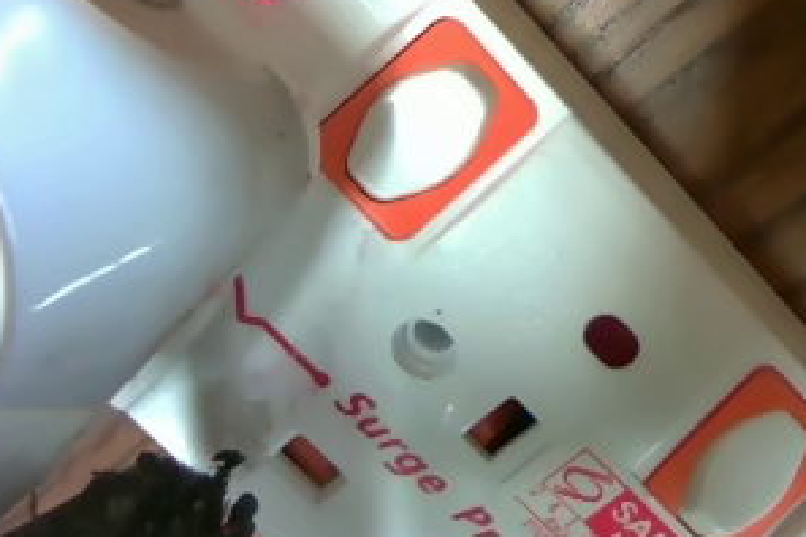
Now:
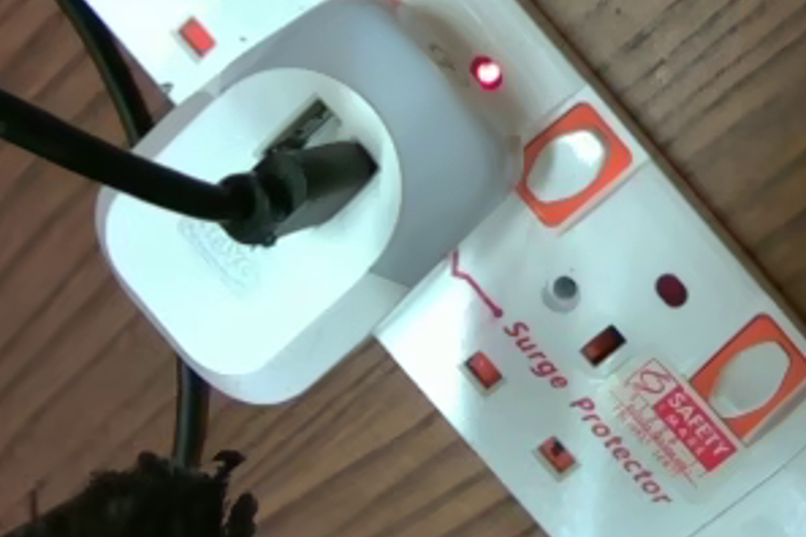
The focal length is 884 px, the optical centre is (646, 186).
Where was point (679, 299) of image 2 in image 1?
[624, 355]
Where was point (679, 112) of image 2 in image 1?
[625, 20]
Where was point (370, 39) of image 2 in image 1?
out of view
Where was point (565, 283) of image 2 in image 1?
[430, 331]
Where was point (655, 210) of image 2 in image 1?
[579, 202]
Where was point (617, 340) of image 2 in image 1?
[523, 420]
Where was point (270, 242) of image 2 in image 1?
out of view
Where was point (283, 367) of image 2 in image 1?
out of view
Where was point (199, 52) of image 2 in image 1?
out of view
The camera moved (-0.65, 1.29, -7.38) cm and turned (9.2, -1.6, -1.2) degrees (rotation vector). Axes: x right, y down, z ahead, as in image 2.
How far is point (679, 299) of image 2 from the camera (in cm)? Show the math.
Match in image 1: (624, 355)
Lens distortion: small
Without the rotation = (624, 355) rotated by (-9.2, 1.6, 1.2) degrees = (643, 508)
Shift in y = 508 − 299 = 209 px
Pixels from centre = 508 − 186 = 322 px
Depth = (focal length × move down − pixels from centre × move ahead) / shift = (884 × 1.29 − 322 × (-7.38)) / 209 = (1140.36 − (-2376.36)) / 209 = 3516.72 / 209 = 16.8 cm
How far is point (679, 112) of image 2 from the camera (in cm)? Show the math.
Match in image 1: (625, 20)
Lens distortion: small
Without the rotation = (625, 20) rotated by (-9.2, 1.6, 1.2) degrees = (652, 164)
Shift in y = 164 − 112 = 52 px
Pixels from centre = 164 − 186 = -22 px
Depth = (focal length × move down − pixels from centre × move ahead) / shift = (884 × 1.29 − (-22) × (-7.38)) / 52 = (1140.36 − 162.36) / 52 = 978 / 52 = 18.8 cm
